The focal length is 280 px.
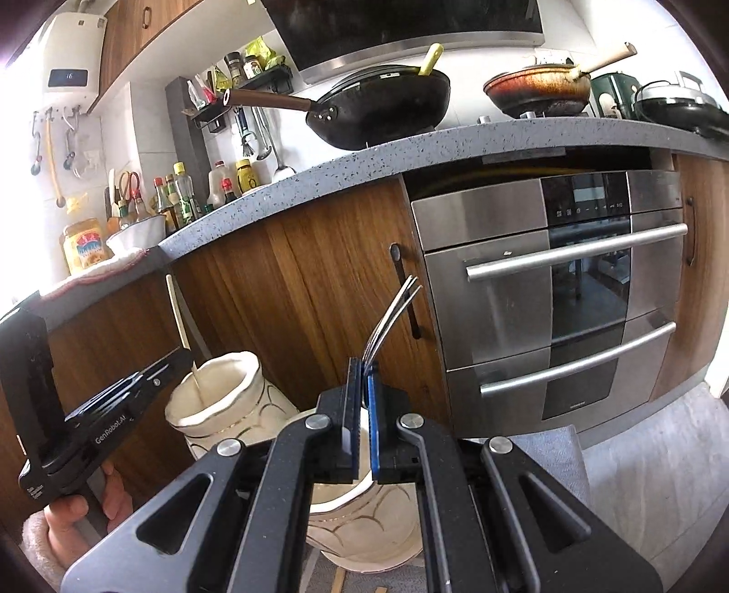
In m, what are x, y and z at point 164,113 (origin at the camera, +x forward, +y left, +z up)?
(0.743, 0.804, 0.759)

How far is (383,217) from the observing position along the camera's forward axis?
0.381 metres

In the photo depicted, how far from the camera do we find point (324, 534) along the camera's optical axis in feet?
0.356

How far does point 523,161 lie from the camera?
0.396 meters

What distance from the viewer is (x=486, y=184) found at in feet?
1.121

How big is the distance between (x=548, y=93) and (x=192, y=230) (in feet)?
2.593

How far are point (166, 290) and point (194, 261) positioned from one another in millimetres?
95

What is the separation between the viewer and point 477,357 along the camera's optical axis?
44.4cm

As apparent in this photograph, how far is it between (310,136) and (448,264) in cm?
75.6

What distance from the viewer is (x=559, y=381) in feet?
1.434

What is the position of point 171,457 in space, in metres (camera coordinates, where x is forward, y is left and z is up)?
(0.369, 0.349, -0.292)

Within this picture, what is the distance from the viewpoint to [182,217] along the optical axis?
696mm

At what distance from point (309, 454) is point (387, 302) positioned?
0.367 meters

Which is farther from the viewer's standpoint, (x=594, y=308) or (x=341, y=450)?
(x=594, y=308)

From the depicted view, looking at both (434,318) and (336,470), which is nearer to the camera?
(336,470)

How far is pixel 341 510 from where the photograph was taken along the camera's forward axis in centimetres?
10.6

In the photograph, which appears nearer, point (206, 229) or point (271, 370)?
point (206, 229)
